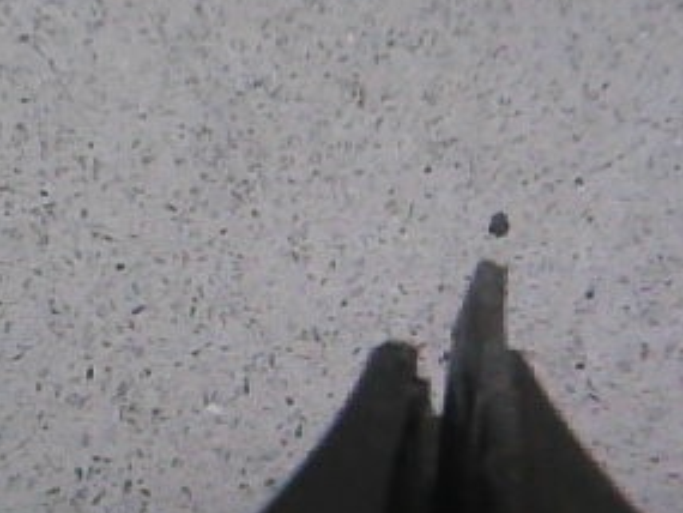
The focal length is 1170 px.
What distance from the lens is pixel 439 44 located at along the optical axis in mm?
332

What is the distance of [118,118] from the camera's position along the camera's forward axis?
1.075ft

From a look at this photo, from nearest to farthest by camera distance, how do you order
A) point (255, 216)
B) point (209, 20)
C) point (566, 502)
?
point (566, 502) → point (255, 216) → point (209, 20)

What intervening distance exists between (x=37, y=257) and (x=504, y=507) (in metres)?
0.239

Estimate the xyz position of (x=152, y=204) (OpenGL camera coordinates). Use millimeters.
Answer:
(-49, 14, -315)

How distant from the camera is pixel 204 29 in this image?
0.339 m

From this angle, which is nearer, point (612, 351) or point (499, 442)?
point (499, 442)

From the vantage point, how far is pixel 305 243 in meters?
0.307

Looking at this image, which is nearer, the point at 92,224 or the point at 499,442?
the point at 499,442

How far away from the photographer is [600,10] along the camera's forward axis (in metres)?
0.332

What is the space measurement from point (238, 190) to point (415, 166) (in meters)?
0.047

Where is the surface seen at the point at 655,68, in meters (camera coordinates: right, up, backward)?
(0.088, 0.053, -0.322)

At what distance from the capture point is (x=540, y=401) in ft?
0.355

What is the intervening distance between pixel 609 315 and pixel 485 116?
0.067 metres

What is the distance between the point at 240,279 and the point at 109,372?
38 mm

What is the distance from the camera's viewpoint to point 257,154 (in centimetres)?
31.9

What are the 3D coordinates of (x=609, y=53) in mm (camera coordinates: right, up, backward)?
(76, 57, -325)

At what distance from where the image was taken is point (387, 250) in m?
0.304

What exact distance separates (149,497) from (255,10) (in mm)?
141

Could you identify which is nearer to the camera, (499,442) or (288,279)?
(499,442)

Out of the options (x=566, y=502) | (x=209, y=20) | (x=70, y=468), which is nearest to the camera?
(x=566, y=502)

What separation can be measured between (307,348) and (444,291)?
0.121 feet

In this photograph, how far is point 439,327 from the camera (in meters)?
0.293
